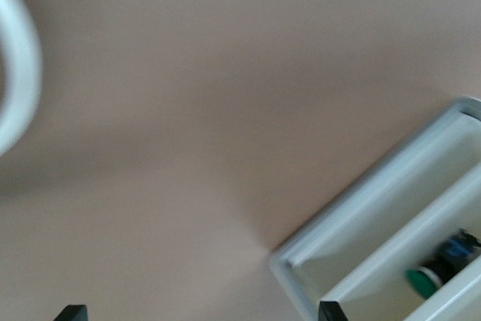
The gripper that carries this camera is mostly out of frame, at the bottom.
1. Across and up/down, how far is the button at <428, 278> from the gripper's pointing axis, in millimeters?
Right by 213 mm and down by 75 mm
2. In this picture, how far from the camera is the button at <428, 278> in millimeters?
398 mm
